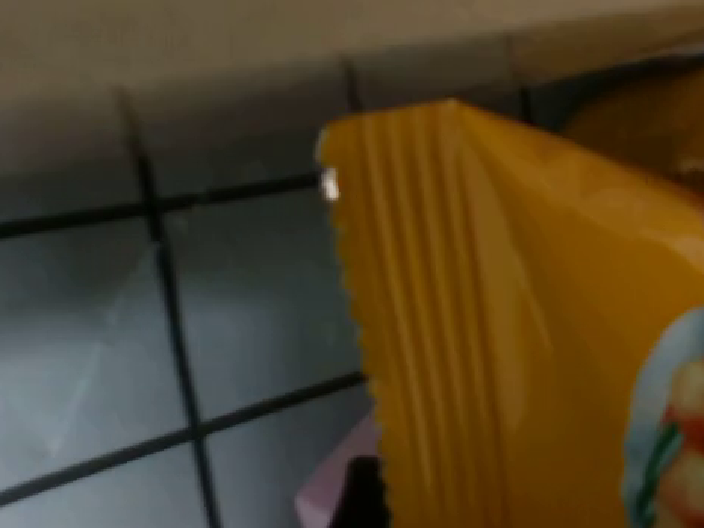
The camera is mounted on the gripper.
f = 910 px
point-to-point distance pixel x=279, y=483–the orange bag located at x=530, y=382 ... 10.4 centimetres
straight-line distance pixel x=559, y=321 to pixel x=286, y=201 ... 10.7 centimetres
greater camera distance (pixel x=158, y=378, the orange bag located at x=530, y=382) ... pixel x=158, y=378
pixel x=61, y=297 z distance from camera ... 15.4 centimetres
